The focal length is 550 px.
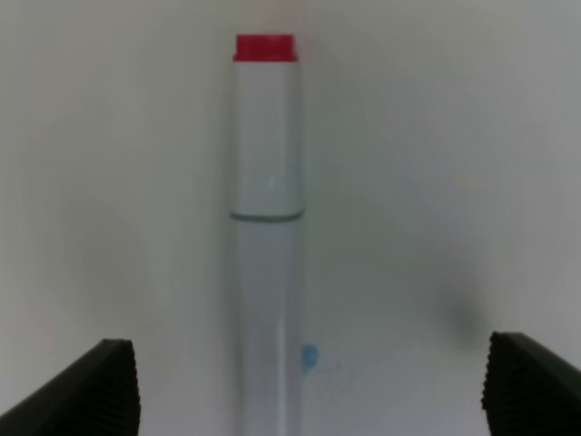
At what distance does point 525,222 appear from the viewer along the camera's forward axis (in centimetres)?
12.3

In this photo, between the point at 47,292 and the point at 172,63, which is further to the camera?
the point at 47,292

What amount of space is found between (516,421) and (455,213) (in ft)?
0.146

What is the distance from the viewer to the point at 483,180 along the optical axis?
12.1cm

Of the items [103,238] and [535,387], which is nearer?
[535,387]

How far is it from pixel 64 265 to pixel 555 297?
0.118 m

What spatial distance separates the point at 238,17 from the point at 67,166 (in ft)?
0.173

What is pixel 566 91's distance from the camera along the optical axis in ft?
0.372

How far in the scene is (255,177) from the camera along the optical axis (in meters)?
0.120

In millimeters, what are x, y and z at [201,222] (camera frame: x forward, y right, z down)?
(130, -22, 0)

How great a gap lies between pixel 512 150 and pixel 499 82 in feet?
0.048

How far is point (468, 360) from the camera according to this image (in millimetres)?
135

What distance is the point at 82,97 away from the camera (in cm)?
12.4

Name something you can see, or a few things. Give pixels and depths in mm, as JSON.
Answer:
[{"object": "marker", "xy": [267, 227], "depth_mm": 124}]

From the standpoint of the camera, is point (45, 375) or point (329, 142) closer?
point (329, 142)

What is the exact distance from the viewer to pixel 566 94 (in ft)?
0.372

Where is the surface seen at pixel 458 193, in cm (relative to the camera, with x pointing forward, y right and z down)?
(12.3, 3.6, -0.6)

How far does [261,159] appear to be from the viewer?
11.9cm
